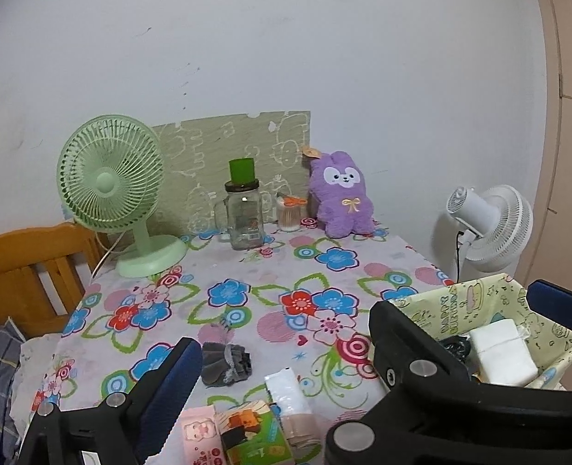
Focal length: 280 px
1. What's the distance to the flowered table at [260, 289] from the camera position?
46.5 cm
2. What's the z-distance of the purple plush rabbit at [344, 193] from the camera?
63.0 cm
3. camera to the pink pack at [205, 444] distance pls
20.9 cm
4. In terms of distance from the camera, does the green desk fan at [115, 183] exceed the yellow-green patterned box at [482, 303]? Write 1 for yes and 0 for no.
1
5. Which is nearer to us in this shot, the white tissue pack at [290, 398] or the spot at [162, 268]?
the white tissue pack at [290, 398]
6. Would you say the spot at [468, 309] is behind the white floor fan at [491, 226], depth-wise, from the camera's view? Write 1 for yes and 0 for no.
0
